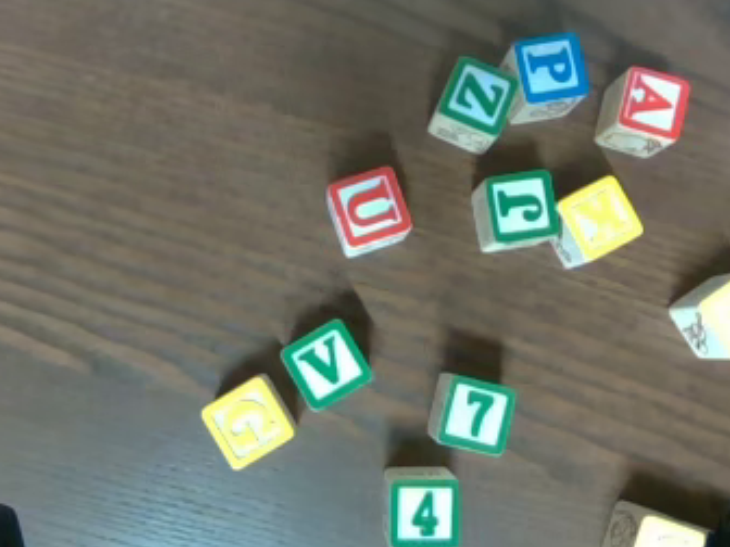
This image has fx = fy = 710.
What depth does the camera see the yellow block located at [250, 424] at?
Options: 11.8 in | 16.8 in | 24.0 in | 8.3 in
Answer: 11.8 in
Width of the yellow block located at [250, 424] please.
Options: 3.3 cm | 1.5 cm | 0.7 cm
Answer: 3.3 cm
